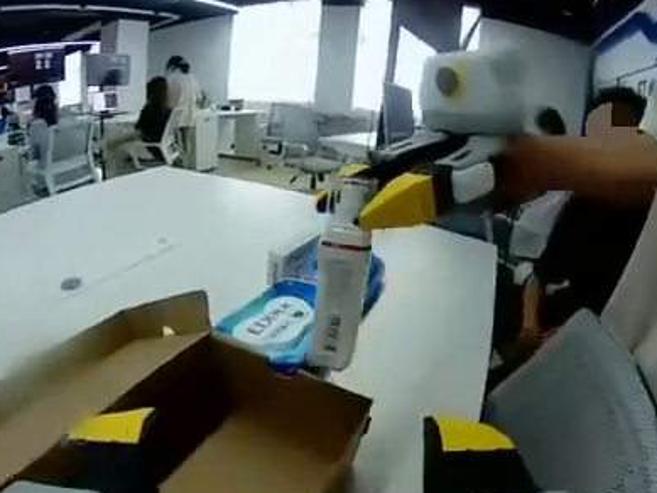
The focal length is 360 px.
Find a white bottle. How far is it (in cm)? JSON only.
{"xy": [347, 243], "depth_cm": 19.4}
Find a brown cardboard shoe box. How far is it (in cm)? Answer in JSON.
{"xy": [255, 441], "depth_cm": 29.6}
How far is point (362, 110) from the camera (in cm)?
429.1
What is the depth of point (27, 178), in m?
2.20
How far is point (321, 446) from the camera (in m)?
0.28
